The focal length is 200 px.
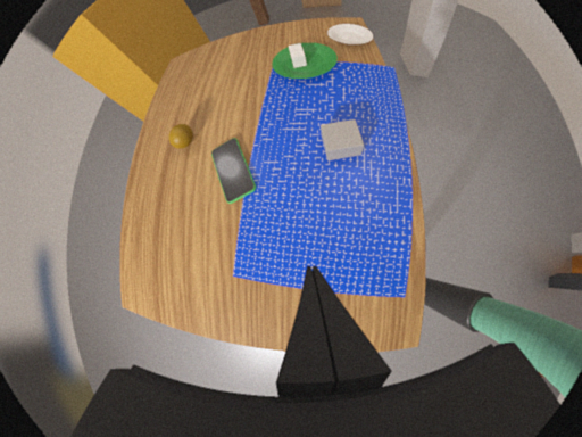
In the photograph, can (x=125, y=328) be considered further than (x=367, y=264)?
Yes

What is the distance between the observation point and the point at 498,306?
20.5 centimetres

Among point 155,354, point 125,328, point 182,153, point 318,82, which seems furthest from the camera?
point 125,328

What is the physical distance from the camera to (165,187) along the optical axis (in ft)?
1.547

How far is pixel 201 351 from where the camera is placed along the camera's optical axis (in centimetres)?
133.0

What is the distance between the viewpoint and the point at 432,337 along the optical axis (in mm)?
1032

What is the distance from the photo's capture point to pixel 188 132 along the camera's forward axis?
0.433 meters

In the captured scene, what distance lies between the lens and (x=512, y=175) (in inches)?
40.65

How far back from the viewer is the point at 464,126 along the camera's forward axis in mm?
1194

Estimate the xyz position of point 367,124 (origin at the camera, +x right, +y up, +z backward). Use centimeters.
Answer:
(16.7, 20.5, -39.1)

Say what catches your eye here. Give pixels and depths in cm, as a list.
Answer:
- plate (315, 62): 44.1 cm
- ball (181, 135): 42.2 cm
- block (297, 55): 41.1 cm
- phone (233, 171): 42.3 cm
- box (341, 139): 35.1 cm

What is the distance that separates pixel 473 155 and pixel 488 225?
58.8 cm

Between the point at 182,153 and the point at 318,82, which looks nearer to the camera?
the point at 318,82

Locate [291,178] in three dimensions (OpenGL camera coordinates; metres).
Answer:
(0.001, 0.081, -0.404)

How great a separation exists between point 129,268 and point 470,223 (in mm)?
1922

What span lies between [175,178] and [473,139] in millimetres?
2085

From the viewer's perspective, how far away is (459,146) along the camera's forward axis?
1187mm

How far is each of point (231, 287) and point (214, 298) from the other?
5.3 cm
